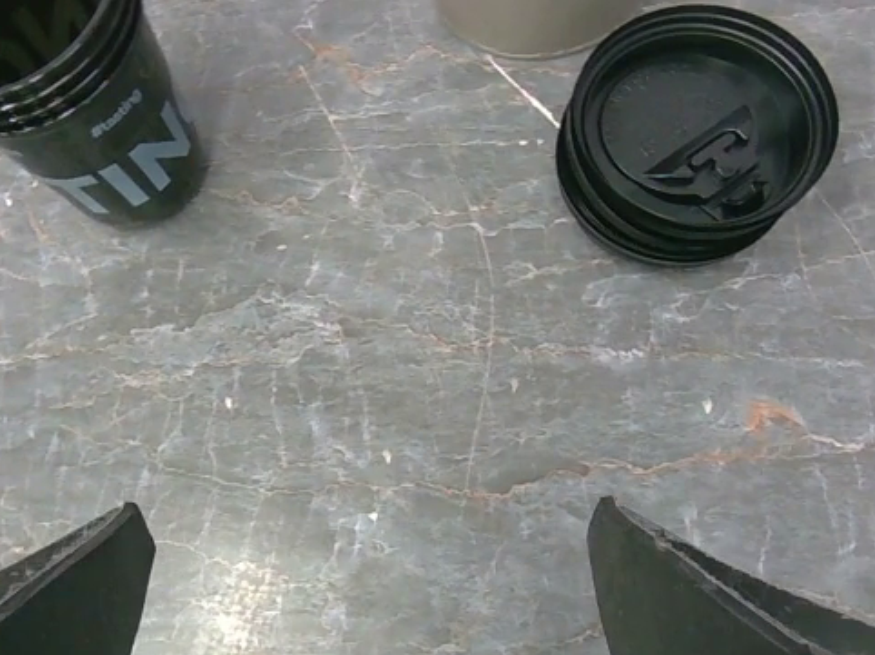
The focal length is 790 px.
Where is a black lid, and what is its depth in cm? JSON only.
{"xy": [698, 140], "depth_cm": 28.8}
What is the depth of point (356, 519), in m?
0.308
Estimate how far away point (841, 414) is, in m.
0.286
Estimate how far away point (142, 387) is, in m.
0.342
